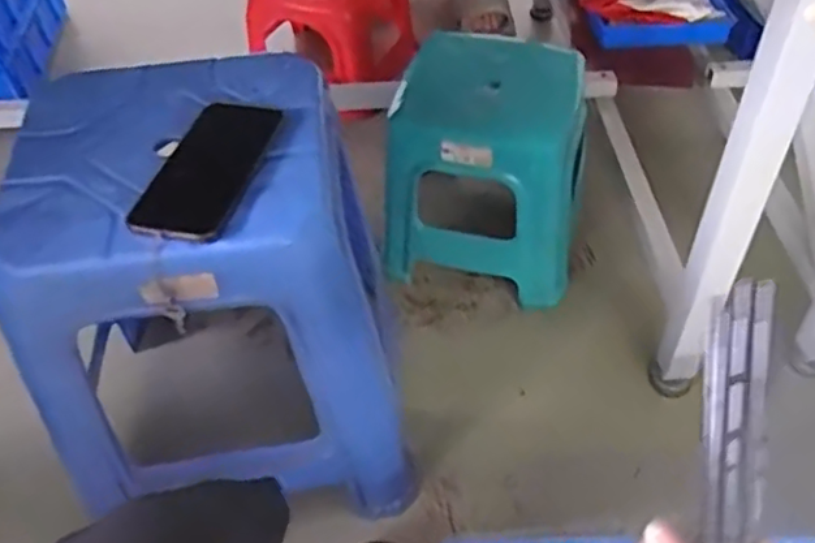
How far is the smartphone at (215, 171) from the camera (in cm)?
63.9
